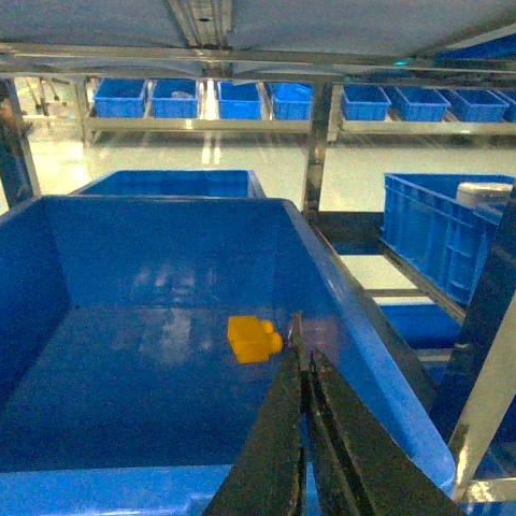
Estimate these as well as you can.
Not the length, the width: how wide is the orange-yellow block at pixel (253, 338) (cm)? Roughly is fine. Format: JSON

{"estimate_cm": 7}

What is the depth value of the orange-yellow block at pixel (253, 338) (cm)? Roughly is fine. Format: JSON

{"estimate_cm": 54}

